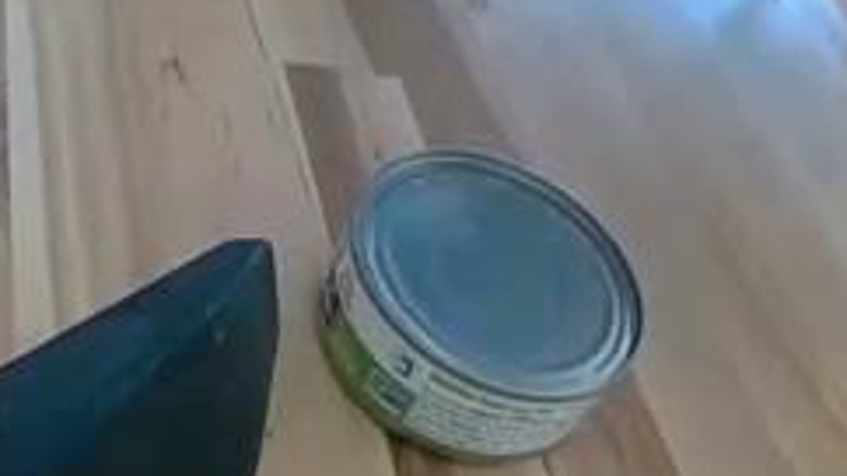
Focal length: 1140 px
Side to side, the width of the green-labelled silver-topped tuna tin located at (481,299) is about 3 inches.
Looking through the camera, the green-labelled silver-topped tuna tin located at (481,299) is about 12 inches away.
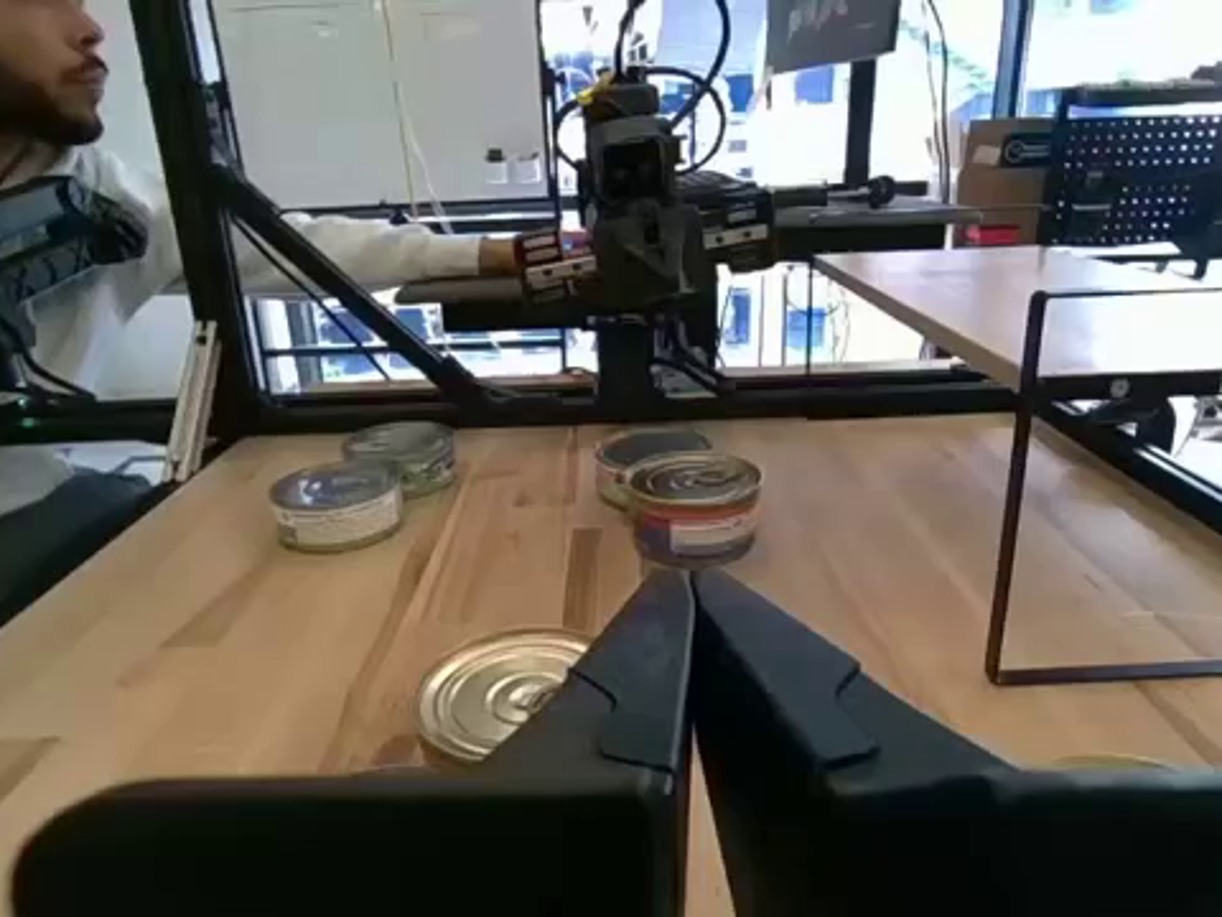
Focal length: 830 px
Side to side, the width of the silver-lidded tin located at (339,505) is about 3 inches.
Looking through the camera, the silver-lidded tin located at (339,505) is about 21 inches away.
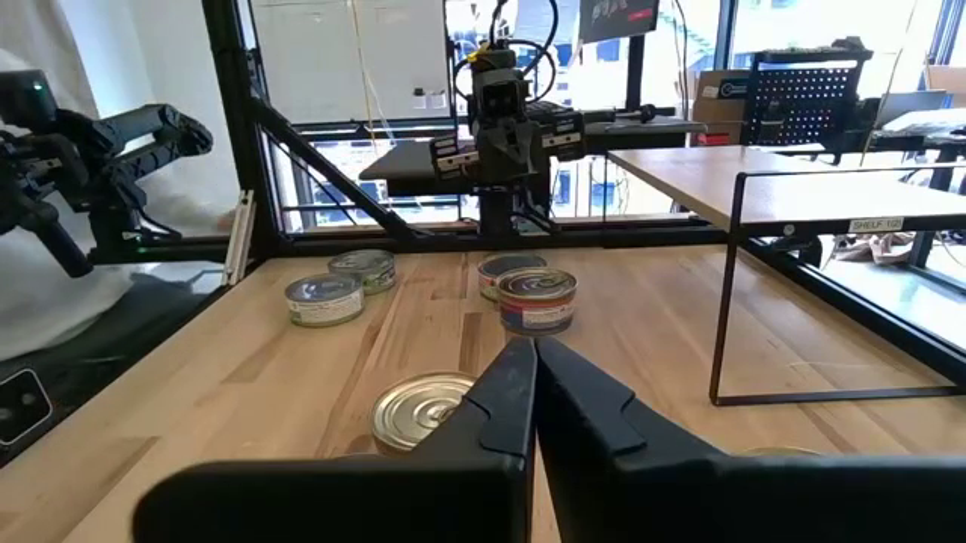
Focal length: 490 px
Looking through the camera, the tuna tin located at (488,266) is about 25 inches away.
